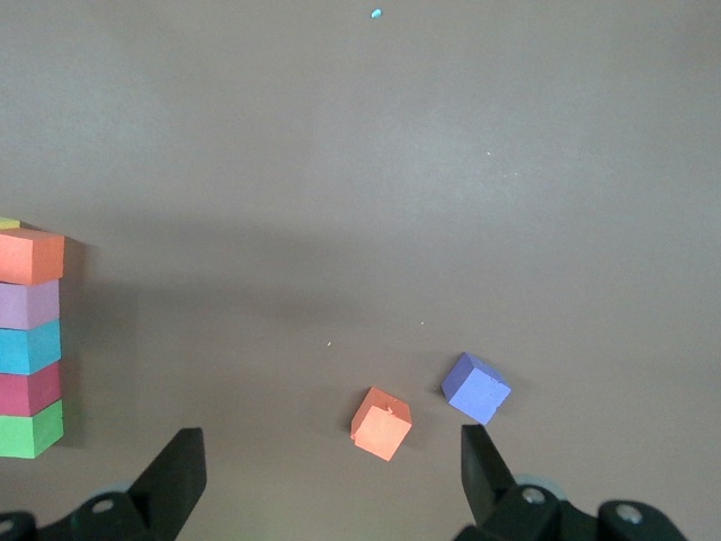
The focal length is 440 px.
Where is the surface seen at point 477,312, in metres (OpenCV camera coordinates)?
(0.155, 0.055, 0.593)

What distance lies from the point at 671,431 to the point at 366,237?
51.7 cm

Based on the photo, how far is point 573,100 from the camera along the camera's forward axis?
542 mm

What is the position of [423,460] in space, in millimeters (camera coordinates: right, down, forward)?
(87, 275, 634)

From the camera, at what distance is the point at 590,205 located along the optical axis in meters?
0.565

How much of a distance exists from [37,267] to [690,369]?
0.877 m

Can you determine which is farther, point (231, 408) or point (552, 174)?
point (231, 408)

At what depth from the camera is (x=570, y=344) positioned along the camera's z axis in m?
0.599

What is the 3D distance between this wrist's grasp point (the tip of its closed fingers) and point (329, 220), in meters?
0.432

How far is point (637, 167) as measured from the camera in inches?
21.87

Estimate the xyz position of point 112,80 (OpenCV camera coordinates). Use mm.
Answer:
(-319, -243, 548)

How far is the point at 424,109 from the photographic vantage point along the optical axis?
0.548 m

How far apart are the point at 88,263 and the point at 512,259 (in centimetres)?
57.3

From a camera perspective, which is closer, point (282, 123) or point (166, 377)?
point (282, 123)

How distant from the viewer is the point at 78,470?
0.649m

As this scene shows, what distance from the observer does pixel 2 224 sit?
55.9cm

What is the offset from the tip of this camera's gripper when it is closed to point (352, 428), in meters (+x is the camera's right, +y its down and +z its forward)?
(-0.004, 0.155, 0.434)

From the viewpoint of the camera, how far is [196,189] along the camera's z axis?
1.871ft

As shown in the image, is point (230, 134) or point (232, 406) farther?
point (232, 406)

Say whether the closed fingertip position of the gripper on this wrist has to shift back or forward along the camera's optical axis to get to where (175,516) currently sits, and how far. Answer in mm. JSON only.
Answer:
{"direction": "back", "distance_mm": 36}

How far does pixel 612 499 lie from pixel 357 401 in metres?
0.406

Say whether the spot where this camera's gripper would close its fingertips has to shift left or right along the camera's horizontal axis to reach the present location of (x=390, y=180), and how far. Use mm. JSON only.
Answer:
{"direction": "right", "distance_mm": 46}

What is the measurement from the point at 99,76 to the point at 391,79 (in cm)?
36.9

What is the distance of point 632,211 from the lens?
0.565 metres

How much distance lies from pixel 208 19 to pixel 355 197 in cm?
28.3
